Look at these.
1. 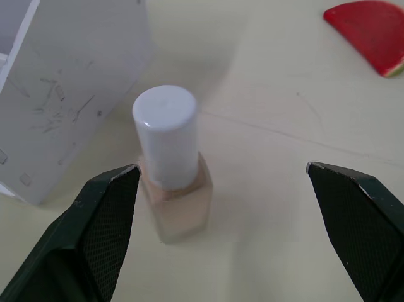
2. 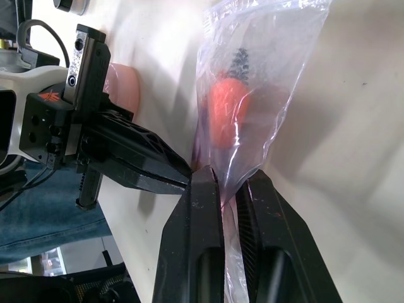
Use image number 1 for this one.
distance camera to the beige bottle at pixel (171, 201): 11 centimeters.
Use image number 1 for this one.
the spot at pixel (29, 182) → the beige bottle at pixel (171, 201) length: 11 centimeters.
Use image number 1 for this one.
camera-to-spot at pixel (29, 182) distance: 16 centimeters.
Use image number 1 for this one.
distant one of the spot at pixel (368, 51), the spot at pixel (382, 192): The spot at pixel (368, 51).
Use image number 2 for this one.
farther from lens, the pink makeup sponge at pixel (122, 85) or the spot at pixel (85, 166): The pink makeup sponge at pixel (122, 85).
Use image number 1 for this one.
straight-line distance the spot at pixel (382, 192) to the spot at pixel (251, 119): 16 centimeters.
